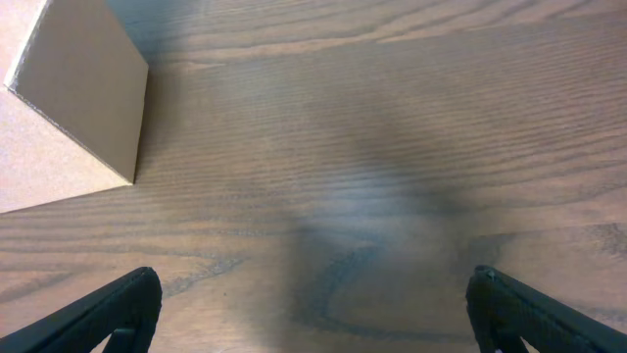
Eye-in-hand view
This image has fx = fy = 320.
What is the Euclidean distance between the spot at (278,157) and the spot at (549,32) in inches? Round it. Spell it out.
ten inches
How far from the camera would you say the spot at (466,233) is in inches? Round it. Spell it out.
seven inches
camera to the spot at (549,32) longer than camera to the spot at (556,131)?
yes
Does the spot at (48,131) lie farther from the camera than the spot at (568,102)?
no
